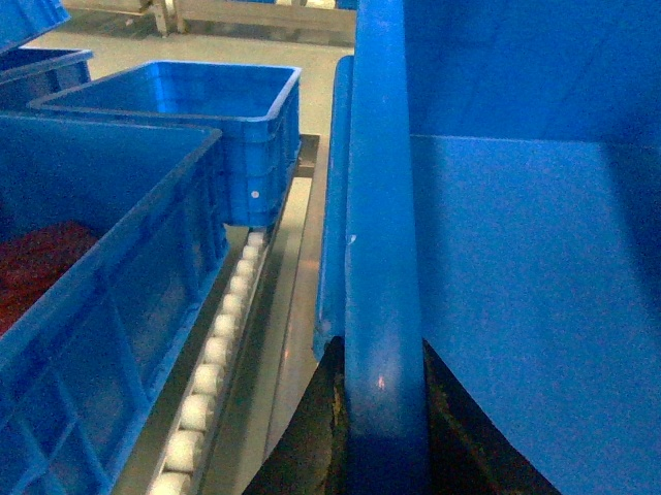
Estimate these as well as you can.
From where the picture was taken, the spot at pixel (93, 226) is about 22 in away.
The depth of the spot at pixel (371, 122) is 4 in.
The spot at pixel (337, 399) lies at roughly 3 in from the camera.
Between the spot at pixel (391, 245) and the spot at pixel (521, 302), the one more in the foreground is the spot at pixel (391, 245).
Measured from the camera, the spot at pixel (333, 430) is 3 in away.
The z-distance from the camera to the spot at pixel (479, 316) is 10 in.
